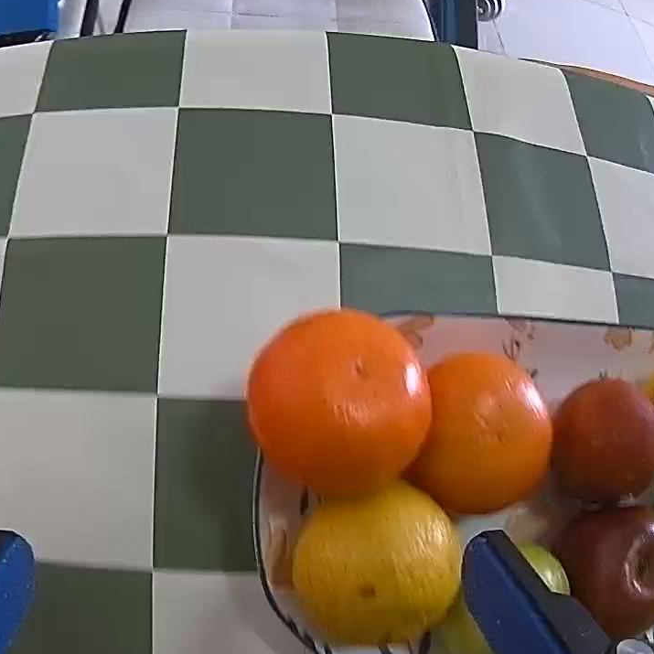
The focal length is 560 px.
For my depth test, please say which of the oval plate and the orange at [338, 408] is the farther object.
the oval plate
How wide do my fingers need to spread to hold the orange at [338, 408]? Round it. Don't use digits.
six centimetres
